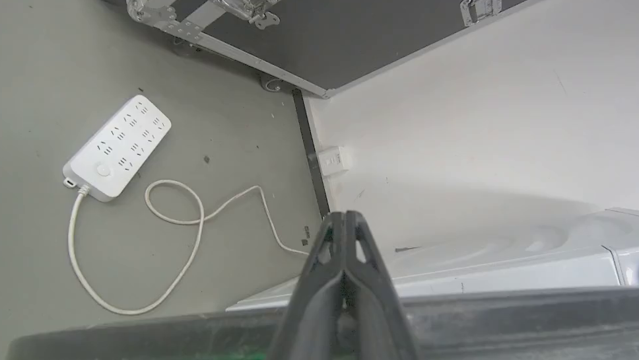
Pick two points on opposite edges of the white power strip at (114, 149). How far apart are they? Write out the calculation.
Physical size ≈ 10.2 cm
Endpoints: (96, 132), (137, 171)
Size in the image = √((137 - 96)² + (171 - 132)²) = 57 px
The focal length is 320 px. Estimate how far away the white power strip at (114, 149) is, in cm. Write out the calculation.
Depth = focal length × physical size / size in the image = 320 × 10.2 / 57 = 57.3 cm
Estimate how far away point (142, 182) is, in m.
0.666
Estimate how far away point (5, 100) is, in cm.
49.6
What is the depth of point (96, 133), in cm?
61.0
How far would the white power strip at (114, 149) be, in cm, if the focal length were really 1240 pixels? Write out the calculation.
Depth = focal length × physical size / size in the image = 1240 × 10.2 / 57 = 221.9 cm
